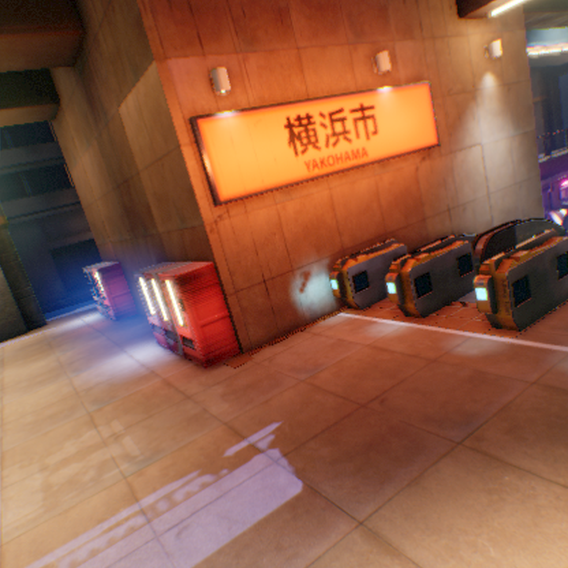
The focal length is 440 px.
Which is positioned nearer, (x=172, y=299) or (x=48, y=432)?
(x=48, y=432)

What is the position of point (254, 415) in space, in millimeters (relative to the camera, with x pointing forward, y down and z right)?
(6488, 1995, -442)

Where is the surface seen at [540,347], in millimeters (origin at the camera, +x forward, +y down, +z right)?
(6273, 934, 3710)

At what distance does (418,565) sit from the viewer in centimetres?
339

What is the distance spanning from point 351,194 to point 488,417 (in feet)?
22.2

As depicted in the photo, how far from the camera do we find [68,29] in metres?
10.4

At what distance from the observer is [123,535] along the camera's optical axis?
4631 millimetres

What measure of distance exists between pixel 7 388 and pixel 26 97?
9.50m

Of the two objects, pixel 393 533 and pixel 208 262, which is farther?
pixel 208 262

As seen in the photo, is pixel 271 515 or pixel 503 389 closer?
pixel 271 515

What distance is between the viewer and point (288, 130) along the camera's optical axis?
369 inches

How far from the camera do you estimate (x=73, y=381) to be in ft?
34.3

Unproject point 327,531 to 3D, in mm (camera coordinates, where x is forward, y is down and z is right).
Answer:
(3965, 2316, 400)

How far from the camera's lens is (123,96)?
10.0m

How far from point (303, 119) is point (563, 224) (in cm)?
1833

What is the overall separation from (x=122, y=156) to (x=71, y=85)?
149 inches

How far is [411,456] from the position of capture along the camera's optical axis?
184 inches

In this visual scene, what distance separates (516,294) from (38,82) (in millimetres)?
15781

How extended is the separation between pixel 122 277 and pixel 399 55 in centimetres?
1160

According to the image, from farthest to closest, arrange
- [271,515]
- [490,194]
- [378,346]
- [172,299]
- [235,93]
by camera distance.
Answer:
[490,194], [172,299], [235,93], [378,346], [271,515]

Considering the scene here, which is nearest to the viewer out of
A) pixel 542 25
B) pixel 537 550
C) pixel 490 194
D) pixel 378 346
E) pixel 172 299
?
pixel 537 550

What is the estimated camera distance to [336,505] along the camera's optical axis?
425 centimetres

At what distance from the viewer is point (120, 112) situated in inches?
415
